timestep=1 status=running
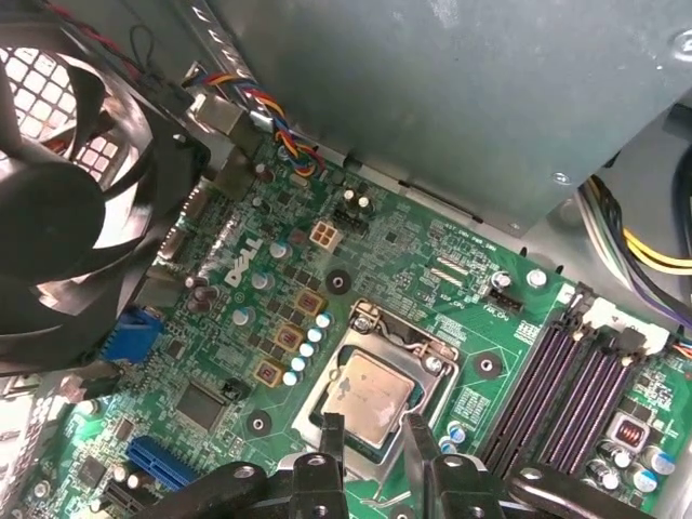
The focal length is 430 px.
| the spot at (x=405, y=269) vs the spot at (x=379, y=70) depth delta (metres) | 0.071 |
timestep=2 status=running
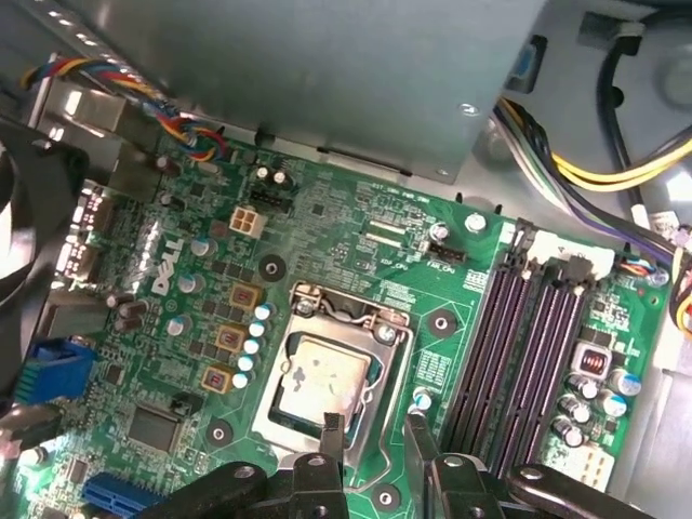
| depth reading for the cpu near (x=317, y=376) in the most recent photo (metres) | 0.168 |
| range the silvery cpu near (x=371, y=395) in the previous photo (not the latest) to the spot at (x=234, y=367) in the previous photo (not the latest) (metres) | 0.065 |
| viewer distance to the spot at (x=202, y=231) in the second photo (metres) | 0.184 |
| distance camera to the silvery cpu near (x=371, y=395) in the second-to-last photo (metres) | 0.178 |
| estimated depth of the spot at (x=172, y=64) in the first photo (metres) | 0.168 |
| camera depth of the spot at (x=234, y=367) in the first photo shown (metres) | 0.196 |
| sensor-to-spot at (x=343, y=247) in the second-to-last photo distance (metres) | 0.196 |
